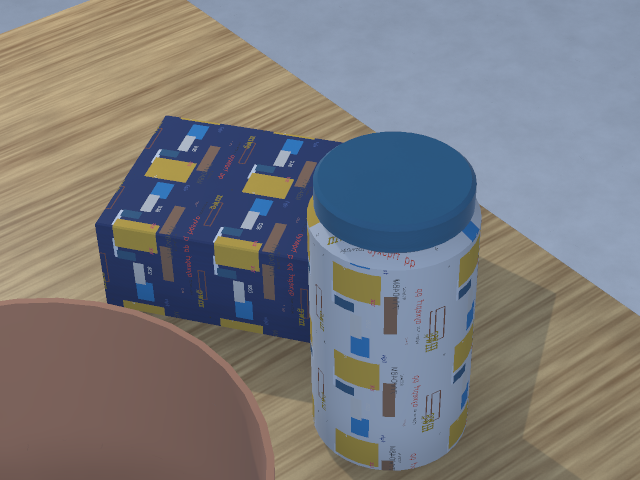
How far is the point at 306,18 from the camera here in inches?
93.67

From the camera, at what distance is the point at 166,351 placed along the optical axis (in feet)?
1.885

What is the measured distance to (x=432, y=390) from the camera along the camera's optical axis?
61.9 cm

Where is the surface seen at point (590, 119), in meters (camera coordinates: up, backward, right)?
(0.185, -2.134, 0.414)

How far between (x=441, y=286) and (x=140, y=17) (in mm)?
469

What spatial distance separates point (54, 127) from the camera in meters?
0.877

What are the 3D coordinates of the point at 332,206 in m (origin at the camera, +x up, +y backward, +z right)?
(0.014, -0.570, 0.005)

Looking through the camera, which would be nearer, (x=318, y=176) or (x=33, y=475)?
(x=318, y=176)

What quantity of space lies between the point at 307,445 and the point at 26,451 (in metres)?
0.132

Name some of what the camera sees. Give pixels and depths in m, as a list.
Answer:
- jar [392,298]: 0.579 m

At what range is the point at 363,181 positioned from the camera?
1.911ft

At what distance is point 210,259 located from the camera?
70.4 centimetres

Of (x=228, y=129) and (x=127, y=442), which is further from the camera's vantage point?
(x=228, y=129)

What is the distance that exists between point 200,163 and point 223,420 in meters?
0.215

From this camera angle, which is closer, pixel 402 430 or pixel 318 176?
pixel 318 176

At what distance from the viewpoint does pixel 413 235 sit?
0.562m

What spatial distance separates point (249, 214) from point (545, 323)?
16.5 cm

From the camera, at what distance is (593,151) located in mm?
2070
